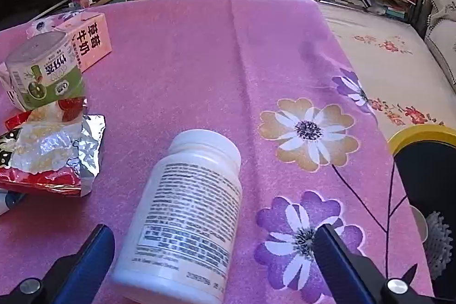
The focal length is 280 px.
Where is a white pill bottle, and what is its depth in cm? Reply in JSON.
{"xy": [174, 256], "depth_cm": 9.9}
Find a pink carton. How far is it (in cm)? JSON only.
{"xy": [86, 29], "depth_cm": 24.6}
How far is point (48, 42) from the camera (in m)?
0.17
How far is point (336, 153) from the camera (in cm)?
18.4
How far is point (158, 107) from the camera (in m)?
0.22
